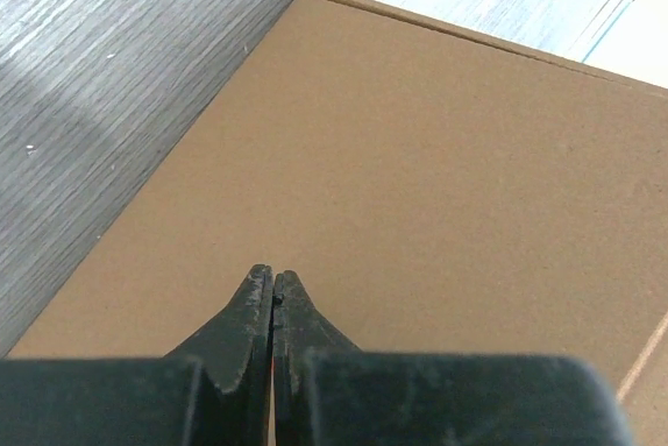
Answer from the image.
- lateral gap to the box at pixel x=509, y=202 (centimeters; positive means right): 8
